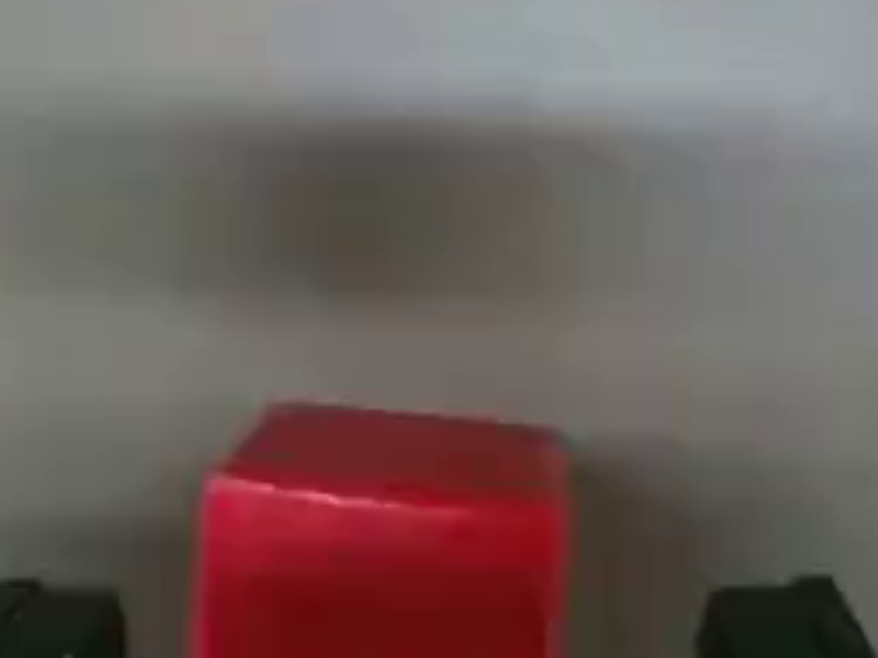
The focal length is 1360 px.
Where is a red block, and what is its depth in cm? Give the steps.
Location: (379, 628)
Opposite edges: (192, 608), (558, 641)
Apparent size = √((558 − 192)² + (641 − 608)²) = 367 px
Real size ≈ 4.6 cm
Depth = focal length × real size ÷ apparent size = 1360 × 4.6 ÷ 367 = 17.0 cm
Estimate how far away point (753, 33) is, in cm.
22.3
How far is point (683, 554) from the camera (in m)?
0.227
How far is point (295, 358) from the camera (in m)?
0.226
